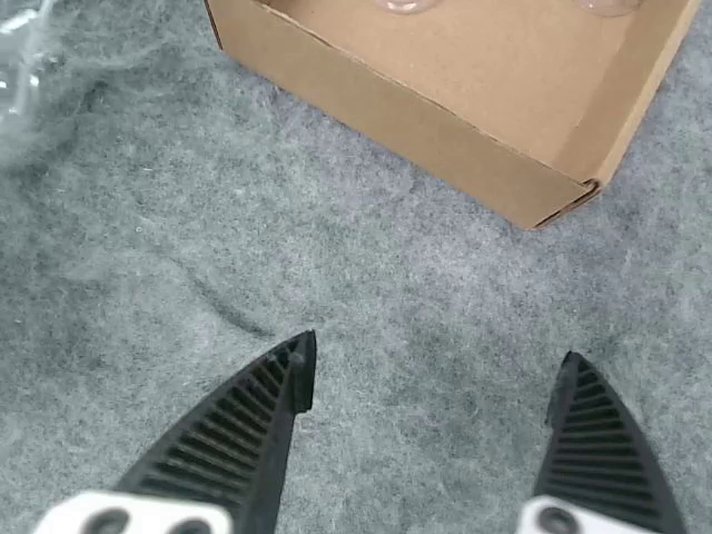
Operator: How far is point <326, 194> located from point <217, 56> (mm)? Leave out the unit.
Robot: 77
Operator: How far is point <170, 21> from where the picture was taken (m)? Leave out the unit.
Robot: 0.22
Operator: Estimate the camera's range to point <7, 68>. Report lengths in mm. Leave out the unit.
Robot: 208
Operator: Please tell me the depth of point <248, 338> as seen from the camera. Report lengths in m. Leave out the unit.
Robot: 0.20
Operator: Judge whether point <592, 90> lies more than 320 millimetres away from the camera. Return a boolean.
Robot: False
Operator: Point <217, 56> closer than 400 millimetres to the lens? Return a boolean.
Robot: True
